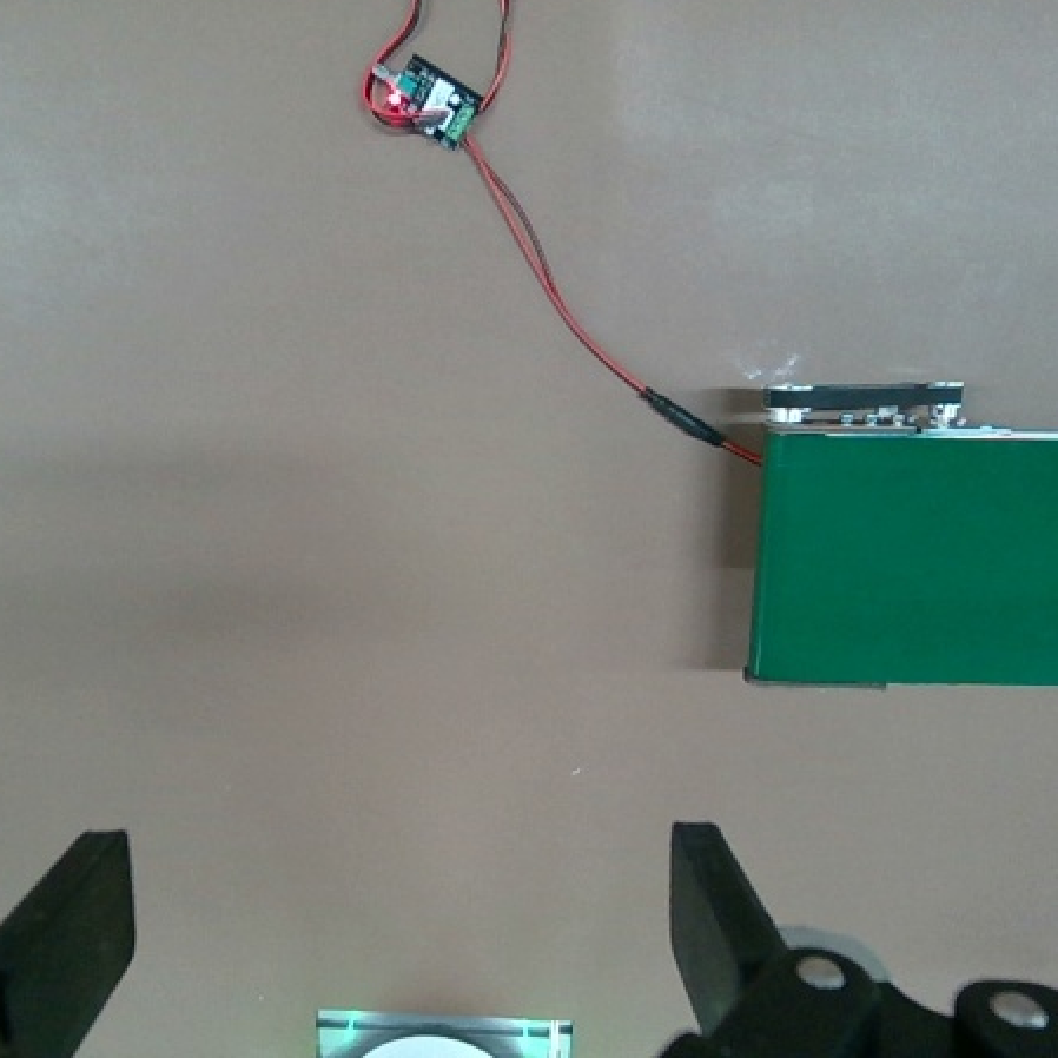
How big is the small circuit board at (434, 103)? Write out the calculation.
True span ~ 4.8 cm
Opposite edges: (399, 80), (468, 125)
Span in the image = sqrt((468 - 399)**2 + (125 - 80)**2) = 82 px
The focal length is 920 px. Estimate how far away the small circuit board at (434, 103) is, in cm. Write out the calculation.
Distance from the camera = focal length * true span / span in the image = 920 * 4.8 / 82 = 53.9 cm
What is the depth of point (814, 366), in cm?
56.9
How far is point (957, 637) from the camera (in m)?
0.53
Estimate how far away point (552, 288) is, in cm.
56.6
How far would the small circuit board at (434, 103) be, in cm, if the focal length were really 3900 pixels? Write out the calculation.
Distance from the camera = focal length * true span / span in the image = 3900 * 4.8 / 82 = 228.3 cm
